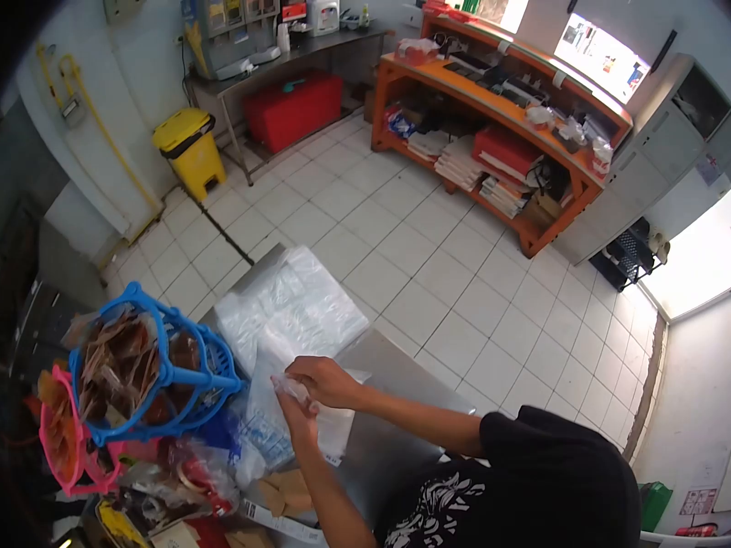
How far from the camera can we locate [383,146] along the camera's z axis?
1939mm

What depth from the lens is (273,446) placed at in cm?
51.3

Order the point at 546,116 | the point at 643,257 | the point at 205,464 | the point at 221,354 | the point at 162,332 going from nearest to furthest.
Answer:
the point at 162,332 < the point at 205,464 < the point at 221,354 < the point at 546,116 < the point at 643,257

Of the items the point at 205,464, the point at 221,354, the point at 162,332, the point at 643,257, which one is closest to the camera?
the point at 162,332

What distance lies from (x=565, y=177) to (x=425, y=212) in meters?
1.020

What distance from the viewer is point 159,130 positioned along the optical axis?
140.8 centimetres

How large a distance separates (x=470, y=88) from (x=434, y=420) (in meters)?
1.614

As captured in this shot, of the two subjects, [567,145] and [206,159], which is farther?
[206,159]

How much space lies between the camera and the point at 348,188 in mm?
1988

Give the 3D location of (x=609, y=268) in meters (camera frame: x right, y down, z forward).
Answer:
(1.988, -0.065, 1.651)

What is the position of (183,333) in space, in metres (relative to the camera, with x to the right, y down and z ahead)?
(-0.372, 0.116, 0.470)

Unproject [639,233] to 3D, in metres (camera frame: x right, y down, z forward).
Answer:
(2.041, -0.333, 1.318)

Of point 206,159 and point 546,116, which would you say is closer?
point 546,116

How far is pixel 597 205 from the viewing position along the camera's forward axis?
4.381 feet

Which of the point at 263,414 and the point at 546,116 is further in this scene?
the point at 546,116

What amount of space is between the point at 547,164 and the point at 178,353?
6.572 feet

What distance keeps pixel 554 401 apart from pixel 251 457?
5.675 feet

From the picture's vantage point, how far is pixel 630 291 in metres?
1.715

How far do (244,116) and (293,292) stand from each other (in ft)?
6.327

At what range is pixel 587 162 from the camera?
40.52 inches

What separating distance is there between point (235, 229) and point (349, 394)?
5.596ft

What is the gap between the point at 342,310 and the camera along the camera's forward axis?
68.0cm

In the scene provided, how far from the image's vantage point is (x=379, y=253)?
1.769m
